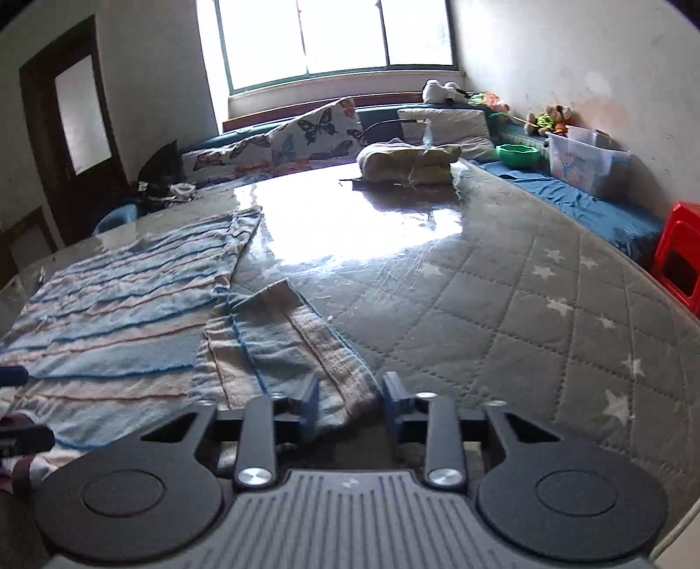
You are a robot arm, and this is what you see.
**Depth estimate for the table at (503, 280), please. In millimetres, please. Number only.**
239

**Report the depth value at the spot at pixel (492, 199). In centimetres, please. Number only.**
38

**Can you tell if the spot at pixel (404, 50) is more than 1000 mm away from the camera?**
yes

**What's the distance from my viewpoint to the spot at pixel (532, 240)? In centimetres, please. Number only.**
29

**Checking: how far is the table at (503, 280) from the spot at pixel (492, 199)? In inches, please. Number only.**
8

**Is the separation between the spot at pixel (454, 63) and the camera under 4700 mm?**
yes

